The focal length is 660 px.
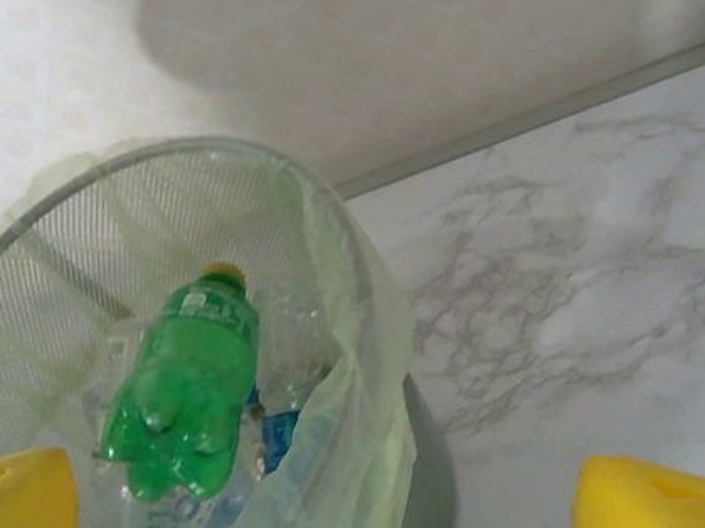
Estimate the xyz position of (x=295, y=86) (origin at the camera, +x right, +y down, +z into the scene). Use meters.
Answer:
(-0.053, -0.164, 0.601)

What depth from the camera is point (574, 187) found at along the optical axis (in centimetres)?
60.0

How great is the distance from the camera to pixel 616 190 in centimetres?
58.5

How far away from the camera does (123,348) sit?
1.253 feet

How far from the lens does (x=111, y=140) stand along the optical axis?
0.61m

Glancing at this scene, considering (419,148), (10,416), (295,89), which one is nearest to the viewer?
(10,416)

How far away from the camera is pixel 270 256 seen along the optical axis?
1.399 ft

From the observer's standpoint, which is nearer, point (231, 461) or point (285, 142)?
point (231, 461)

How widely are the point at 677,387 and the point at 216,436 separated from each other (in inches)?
13.95

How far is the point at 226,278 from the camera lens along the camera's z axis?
0.40 m

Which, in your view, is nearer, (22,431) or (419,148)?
(22,431)

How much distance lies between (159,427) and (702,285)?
1.401 feet

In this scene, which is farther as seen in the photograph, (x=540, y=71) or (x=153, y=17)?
(x=540, y=71)

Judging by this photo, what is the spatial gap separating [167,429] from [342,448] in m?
0.08

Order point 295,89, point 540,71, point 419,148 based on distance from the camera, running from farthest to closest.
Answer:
1. point 419,148
2. point 540,71
3. point 295,89

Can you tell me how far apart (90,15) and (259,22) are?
13.6 centimetres

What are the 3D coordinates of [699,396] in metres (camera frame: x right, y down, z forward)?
(0.242, 0.092, 0.477)

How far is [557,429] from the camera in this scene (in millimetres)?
497

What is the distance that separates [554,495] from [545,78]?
0.39 m

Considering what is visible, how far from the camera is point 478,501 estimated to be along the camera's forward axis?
0.49 m

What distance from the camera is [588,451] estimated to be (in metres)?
0.48

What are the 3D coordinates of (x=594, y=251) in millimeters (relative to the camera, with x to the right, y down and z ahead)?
(202, -11, 562)

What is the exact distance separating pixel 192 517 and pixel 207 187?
0.18 meters
